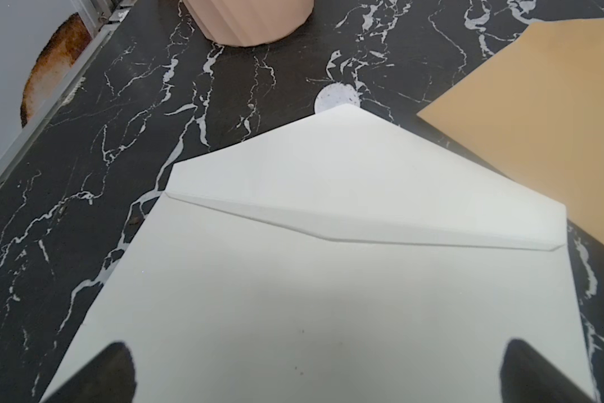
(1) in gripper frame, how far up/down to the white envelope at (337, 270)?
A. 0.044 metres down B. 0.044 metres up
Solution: A
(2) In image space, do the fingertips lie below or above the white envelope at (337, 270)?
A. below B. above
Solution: A
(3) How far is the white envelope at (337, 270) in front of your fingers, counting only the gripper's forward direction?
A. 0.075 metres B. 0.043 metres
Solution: A
